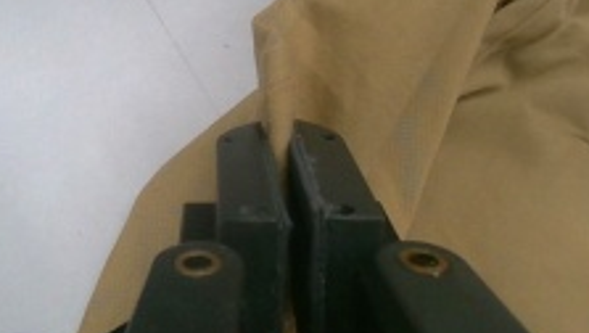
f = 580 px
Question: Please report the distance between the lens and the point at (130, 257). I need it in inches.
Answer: About 6.5 inches.

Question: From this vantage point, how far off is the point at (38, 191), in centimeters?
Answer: Its depth is about 17.5 centimeters.

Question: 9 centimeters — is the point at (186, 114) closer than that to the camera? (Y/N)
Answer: N

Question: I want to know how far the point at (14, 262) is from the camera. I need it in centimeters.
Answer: The point at (14, 262) sits about 16.3 centimeters away.

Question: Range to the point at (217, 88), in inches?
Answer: It's roughly 7.8 inches from the lens.

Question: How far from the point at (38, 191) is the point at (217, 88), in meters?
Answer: Just about 0.069 meters.

